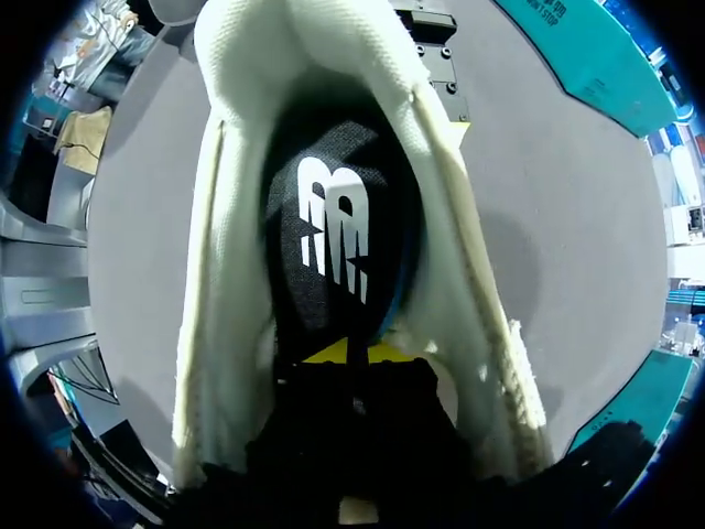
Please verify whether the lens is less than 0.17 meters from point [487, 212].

Yes.

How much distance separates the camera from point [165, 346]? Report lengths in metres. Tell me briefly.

Roughly 0.137 meters.

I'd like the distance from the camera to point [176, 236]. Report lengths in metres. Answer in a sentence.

The depth is 0.140 meters.

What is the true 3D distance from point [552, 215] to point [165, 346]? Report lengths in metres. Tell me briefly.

Somewhere around 0.332 meters.

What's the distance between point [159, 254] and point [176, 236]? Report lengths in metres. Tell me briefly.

Approximately 0.027 meters.

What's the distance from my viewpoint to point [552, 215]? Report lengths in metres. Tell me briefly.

Close to 0.131 meters.

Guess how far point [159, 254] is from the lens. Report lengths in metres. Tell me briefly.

0.140 meters, roughly.

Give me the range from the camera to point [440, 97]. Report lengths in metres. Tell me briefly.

Roughly 0.084 meters.

